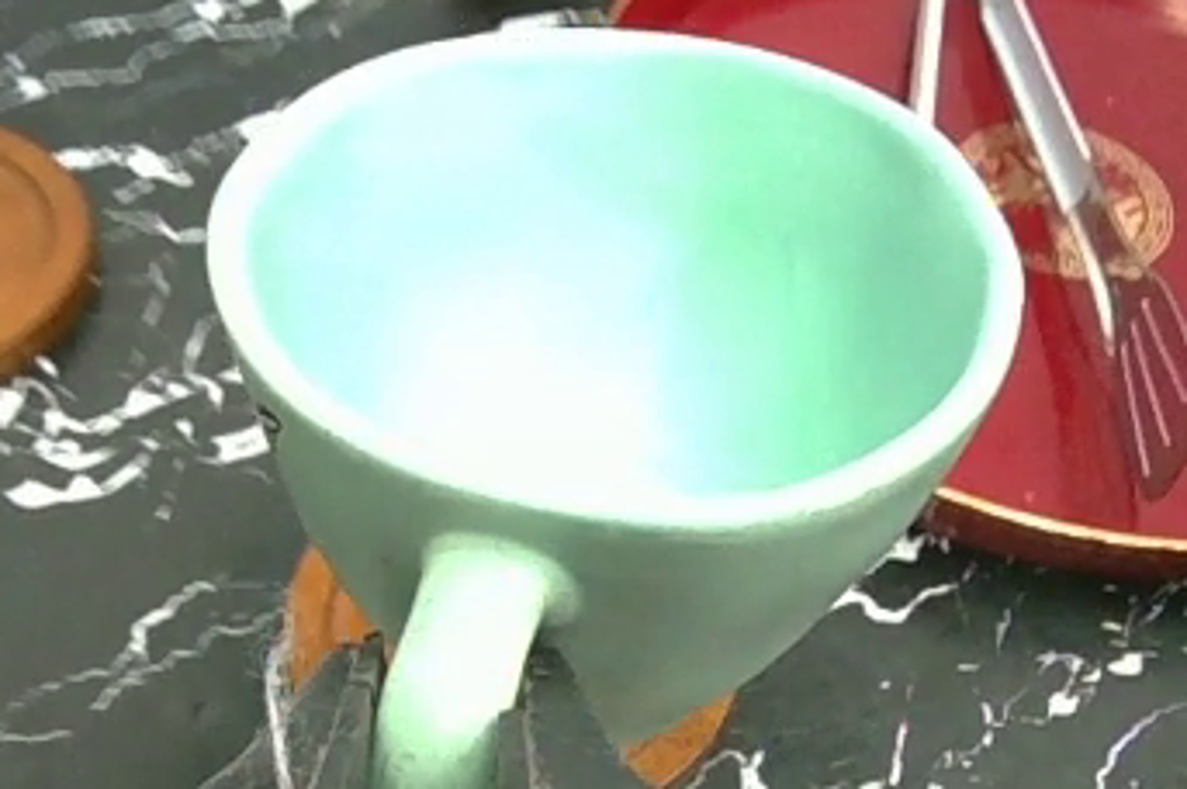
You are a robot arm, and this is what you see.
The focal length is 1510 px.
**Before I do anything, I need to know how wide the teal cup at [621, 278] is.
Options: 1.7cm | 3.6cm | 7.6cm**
7.6cm

